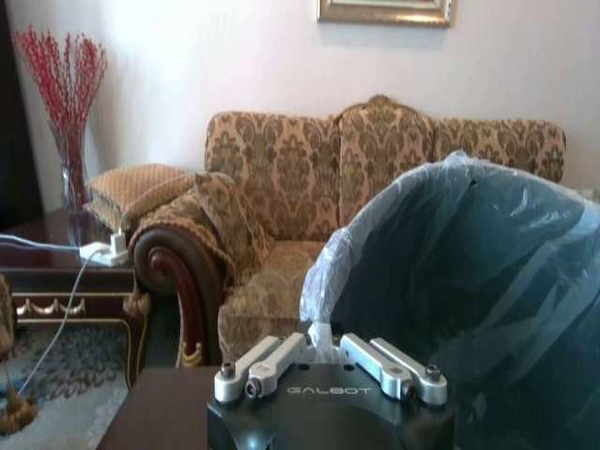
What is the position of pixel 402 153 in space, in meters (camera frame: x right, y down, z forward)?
(0.557, -0.310, 1.706)

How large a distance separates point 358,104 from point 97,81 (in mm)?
1585

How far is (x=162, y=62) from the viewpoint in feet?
6.133

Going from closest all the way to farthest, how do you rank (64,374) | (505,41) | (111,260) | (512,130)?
(111,260)
(64,374)
(512,130)
(505,41)

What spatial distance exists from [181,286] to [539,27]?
233.8cm

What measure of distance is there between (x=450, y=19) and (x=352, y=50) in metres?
0.620

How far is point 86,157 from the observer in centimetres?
196.5

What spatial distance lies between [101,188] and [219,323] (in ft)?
2.995

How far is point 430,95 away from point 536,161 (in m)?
0.660

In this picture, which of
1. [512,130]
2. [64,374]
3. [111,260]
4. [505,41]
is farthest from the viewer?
[505,41]

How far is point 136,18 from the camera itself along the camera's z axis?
182.1 cm

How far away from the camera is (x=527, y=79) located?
193.5cm

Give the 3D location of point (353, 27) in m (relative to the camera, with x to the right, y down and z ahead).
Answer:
(0.312, -0.920, 1.871)

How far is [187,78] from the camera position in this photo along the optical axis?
1890mm

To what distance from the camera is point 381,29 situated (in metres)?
1.881

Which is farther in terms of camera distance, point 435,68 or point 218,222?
point 435,68

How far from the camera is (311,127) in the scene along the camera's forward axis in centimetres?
171.2

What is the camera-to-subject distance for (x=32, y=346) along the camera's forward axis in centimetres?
164.8

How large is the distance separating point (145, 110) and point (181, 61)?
0.326 metres

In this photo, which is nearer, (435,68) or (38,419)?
(38,419)

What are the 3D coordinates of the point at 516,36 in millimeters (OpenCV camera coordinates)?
(1330, -893, 1890)

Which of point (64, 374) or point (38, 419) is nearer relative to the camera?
point (38, 419)

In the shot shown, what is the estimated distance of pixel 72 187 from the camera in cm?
177.8
